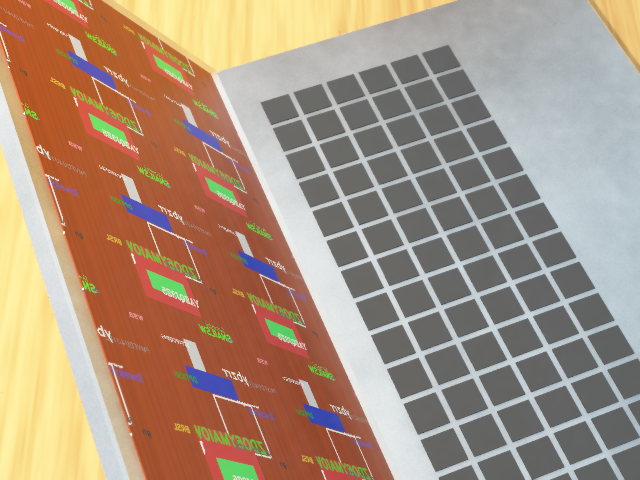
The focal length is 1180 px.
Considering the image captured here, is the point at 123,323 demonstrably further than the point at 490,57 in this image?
No

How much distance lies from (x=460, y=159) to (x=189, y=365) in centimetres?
24.6

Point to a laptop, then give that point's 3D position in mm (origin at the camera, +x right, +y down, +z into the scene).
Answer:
(338, 242), at (9, 1, 587)

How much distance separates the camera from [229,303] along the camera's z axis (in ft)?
1.57

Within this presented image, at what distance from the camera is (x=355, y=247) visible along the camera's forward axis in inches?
23.07

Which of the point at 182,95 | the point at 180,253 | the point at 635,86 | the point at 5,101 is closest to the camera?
the point at 5,101

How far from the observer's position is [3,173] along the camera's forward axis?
62.6 centimetres

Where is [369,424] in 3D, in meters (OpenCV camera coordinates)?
(0.022, 0.082, 0.527)

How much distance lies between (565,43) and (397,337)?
0.691 ft

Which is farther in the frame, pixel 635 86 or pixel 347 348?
pixel 635 86

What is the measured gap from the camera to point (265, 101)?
636 millimetres

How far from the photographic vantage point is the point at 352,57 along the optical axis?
0.65 meters

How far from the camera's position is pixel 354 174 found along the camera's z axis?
2.001 feet

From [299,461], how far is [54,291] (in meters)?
0.12

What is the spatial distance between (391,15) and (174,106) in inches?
7.11

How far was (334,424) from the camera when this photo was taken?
49.4 cm

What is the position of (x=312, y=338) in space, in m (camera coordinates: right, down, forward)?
(-0.003, 0.044, 0.531)

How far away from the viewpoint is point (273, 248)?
0.56 m
